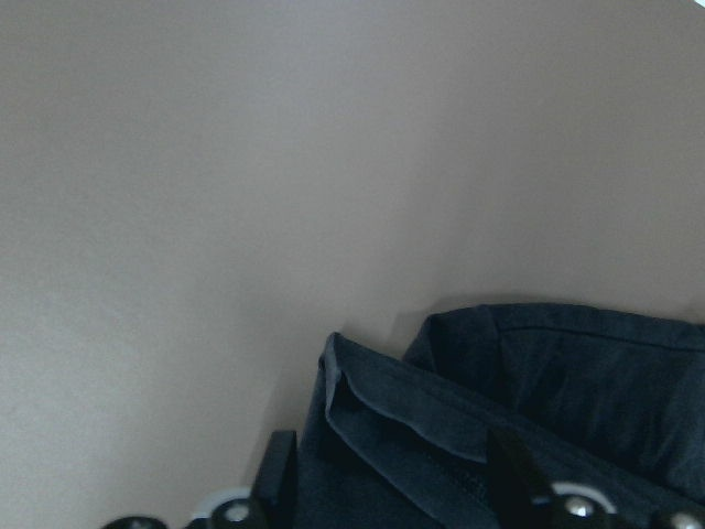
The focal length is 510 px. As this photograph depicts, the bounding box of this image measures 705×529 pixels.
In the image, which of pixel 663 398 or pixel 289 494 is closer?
pixel 289 494

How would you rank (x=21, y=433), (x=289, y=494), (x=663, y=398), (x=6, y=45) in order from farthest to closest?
(x=663, y=398), (x=6, y=45), (x=21, y=433), (x=289, y=494)

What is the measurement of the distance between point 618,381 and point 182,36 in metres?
0.265

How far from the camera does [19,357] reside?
0.194 meters

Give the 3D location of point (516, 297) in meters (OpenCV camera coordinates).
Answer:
(0.079, 0.014, 0.248)

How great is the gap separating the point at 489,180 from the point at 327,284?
0.101 meters

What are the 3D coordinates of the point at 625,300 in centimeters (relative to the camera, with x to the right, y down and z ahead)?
(13.9, 1.7, 26.1)

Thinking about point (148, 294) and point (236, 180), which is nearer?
point (148, 294)

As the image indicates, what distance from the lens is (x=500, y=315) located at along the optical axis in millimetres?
236

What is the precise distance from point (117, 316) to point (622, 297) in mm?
239

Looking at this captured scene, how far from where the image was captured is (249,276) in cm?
22.3

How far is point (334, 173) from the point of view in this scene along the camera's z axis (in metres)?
0.244

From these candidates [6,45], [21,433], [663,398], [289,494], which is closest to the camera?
[289,494]

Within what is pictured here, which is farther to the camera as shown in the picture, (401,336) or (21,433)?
(401,336)

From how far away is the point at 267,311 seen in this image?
0.220 meters

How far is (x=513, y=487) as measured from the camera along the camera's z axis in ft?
0.403

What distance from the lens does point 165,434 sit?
0.199 m

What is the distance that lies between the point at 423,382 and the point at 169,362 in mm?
104

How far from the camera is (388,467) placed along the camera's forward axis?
0.206m

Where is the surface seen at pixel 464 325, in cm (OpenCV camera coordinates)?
(5.0, 2.6, 23.2)

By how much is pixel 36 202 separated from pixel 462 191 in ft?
0.624

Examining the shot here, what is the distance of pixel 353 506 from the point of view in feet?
0.665

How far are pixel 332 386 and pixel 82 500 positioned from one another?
0.328 ft
